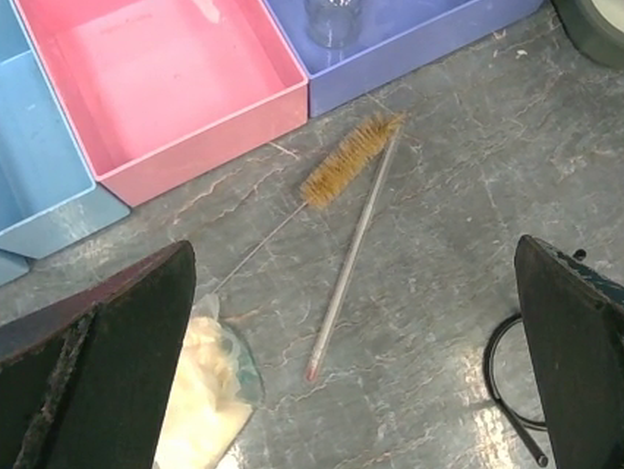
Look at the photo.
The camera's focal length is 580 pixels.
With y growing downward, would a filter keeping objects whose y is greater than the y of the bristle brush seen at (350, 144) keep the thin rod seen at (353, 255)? yes
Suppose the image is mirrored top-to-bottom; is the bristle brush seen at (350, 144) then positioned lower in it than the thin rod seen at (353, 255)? yes
